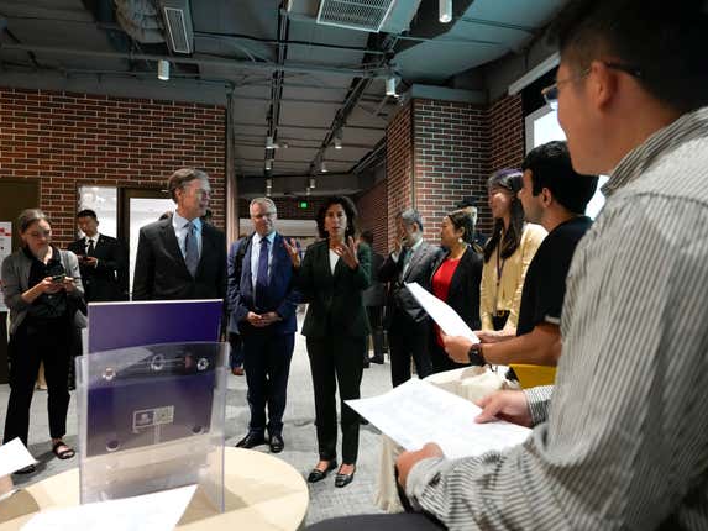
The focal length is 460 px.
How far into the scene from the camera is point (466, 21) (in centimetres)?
439

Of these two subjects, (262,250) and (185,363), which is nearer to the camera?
(185,363)

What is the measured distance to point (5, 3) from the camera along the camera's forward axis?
14.0 ft

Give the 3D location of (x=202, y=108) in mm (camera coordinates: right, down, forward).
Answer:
(-1908, -1981, 5859)

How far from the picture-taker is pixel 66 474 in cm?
118

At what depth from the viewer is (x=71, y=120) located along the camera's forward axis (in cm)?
551

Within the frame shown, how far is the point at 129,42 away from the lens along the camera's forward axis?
5.04 meters

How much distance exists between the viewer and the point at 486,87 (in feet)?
19.2

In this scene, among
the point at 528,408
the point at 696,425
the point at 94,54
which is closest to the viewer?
the point at 696,425

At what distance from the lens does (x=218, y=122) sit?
19.4 ft

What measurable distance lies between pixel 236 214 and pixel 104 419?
10361 mm

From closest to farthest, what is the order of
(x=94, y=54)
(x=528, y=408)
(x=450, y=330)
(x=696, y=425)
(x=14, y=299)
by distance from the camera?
(x=696, y=425)
(x=528, y=408)
(x=450, y=330)
(x=14, y=299)
(x=94, y=54)

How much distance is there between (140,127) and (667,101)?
608 centimetres

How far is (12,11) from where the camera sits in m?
4.41

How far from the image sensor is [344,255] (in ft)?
8.80

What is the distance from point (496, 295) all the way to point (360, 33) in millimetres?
3648

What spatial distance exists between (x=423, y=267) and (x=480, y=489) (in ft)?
10.0

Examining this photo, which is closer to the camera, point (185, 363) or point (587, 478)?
point (587, 478)

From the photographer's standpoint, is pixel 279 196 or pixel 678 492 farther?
pixel 279 196

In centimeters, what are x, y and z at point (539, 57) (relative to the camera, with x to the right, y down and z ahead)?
(191, -214, 470)

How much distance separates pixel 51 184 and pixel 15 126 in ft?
2.47

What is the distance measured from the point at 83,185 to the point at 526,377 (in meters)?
5.73

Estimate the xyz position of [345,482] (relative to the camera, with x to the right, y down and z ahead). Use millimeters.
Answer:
(-47, 1216, 2590)
